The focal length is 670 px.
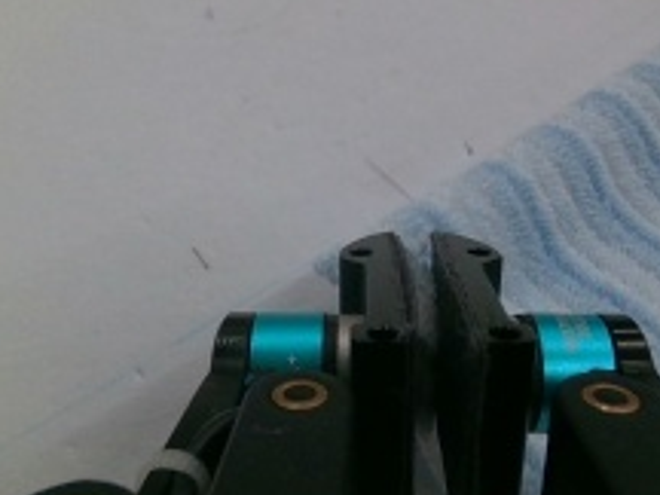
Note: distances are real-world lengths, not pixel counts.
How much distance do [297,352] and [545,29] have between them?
0.141m

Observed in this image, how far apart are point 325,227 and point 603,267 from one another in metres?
0.054

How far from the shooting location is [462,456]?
7.9 centimetres

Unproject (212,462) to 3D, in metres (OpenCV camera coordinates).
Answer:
(-0.012, 0.023, 0.070)

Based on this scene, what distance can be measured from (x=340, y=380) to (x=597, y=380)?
0.028m

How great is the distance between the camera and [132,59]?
6.05 inches

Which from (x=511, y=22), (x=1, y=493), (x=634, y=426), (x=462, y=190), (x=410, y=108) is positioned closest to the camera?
(x=634, y=426)

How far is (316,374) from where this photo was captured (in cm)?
7.3

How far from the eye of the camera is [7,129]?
13.7 cm

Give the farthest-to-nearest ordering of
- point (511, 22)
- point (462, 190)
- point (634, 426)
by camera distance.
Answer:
point (511, 22), point (462, 190), point (634, 426)

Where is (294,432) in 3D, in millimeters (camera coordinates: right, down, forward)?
(-3, 18, 64)

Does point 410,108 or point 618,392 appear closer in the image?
point 618,392

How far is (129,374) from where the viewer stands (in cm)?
11.1

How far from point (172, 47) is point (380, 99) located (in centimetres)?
5.0

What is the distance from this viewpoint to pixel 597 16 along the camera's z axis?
19.1cm

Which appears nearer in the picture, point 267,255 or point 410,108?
point 267,255

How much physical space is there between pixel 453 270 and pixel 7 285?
0.078m

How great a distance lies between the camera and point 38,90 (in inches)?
5.68

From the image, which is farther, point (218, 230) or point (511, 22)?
point (511, 22)

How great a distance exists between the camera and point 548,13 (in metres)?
0.188

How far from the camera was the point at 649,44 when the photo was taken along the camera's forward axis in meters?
0.187

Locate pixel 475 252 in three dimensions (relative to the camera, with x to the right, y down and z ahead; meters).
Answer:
(0.022, 0.001, 0.098)

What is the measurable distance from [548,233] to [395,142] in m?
0.042
